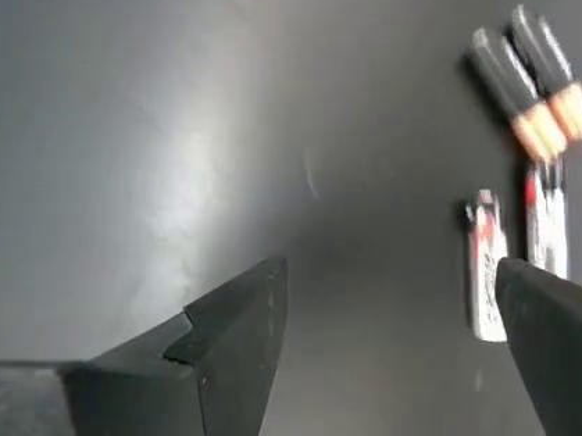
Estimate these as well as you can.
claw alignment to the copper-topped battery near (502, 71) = 1.9 in right / 1.7 in up
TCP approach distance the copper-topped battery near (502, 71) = 3.3 in
